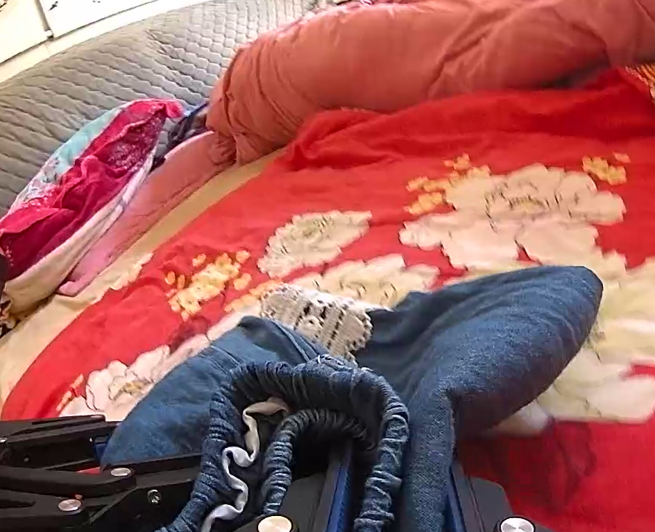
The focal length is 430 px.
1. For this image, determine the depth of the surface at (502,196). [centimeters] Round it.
33
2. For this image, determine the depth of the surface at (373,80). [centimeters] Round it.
61
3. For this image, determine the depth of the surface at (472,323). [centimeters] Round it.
14
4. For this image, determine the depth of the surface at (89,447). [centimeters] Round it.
16
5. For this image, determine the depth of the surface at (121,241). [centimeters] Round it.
82
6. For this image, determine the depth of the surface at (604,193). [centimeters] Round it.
28
